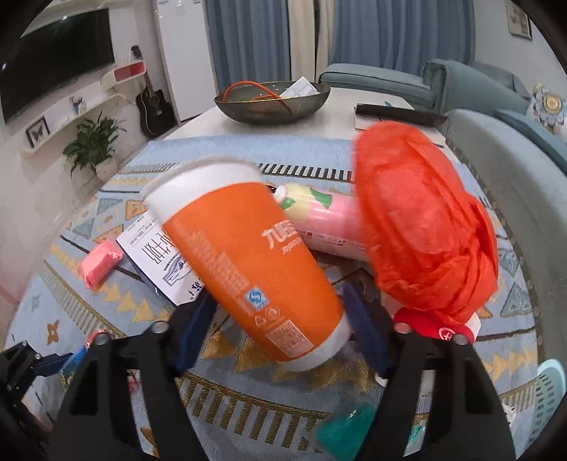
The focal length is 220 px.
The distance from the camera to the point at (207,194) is 8.5 centimetres.
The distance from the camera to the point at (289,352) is 8.9 centimetres.
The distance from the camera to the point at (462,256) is 9.0 centimetres.
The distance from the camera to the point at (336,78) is 100.8 centimetres.
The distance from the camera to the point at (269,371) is 12.6 centimetres.
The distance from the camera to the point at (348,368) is 12.3 centimetres.
